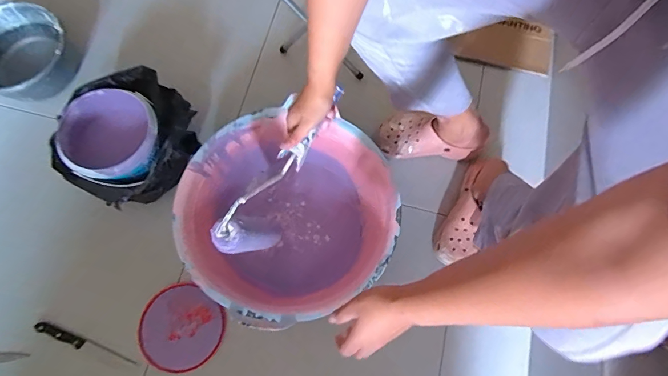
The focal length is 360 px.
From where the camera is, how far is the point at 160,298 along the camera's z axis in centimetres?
77.5

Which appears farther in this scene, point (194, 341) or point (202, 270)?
point (194, 341)

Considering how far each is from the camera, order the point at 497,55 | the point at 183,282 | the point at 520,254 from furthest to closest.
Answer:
the point at 497,55 → the point at 183,282 → the point at 520,254

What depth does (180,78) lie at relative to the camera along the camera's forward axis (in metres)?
1.056

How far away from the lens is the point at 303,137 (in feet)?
1.953

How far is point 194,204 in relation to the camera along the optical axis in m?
0.722

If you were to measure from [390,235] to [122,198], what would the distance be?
54.8 centimetres

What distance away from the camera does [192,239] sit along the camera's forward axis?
2.215 ft

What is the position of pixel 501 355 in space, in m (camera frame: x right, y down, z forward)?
(0.365, 0.366, 0.794)

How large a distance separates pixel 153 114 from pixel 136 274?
1.175 feet

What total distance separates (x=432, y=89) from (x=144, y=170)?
1.906ft

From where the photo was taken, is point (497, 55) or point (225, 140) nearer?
point (225, 140)

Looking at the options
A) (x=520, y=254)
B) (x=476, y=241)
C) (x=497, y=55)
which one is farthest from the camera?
(x=497, y=55)

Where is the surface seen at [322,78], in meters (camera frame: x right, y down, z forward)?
(-0.016, -0.160, 0.534)

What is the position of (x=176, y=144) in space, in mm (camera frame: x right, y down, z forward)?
(-313, -87, 724)

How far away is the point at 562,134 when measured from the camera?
0.938m

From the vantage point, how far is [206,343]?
75.3cm

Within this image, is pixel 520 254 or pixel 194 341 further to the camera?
pixel 194 341

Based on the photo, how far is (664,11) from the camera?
12.36 inches

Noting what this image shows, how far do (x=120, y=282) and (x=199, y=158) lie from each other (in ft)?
1.102

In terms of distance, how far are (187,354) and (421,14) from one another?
0.744 metres

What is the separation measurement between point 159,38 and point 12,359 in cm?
85.2

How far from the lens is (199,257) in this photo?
667mm
